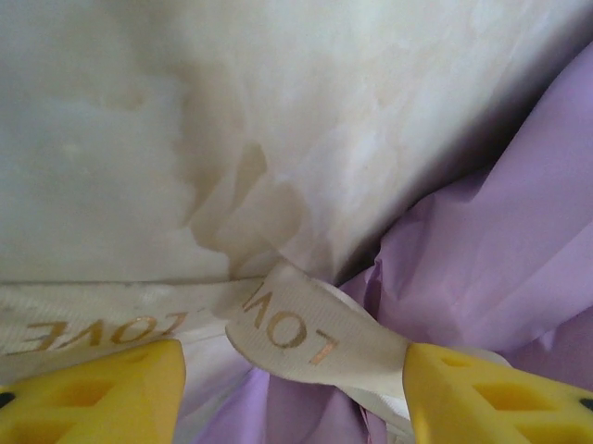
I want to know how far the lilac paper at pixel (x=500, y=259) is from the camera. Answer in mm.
About 114 mm from the camera.
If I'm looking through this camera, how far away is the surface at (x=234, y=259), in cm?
I'd estimate 8.9 cm.
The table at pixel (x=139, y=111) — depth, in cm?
It's 4.9 cm away.
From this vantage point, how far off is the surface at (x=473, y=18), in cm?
About 8.9 cm from the camera.
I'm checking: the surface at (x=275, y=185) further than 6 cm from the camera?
Yep.
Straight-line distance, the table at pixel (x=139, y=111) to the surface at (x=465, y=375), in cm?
Around 7.5 cm.
